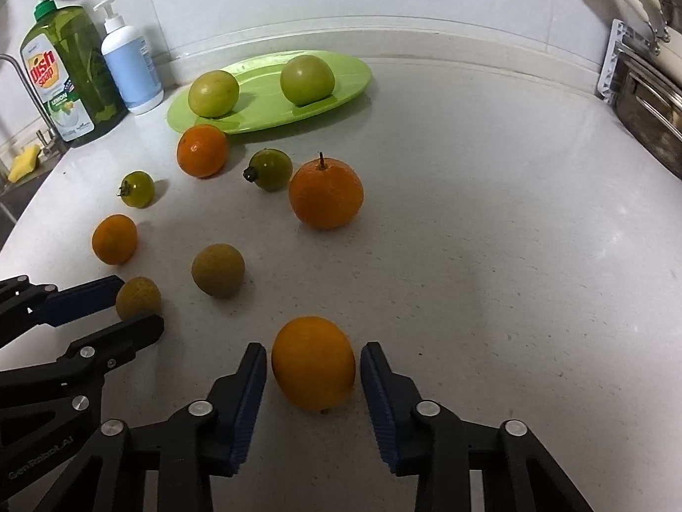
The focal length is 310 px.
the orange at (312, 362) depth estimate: 10.3 cm
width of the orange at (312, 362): 3.1 cm
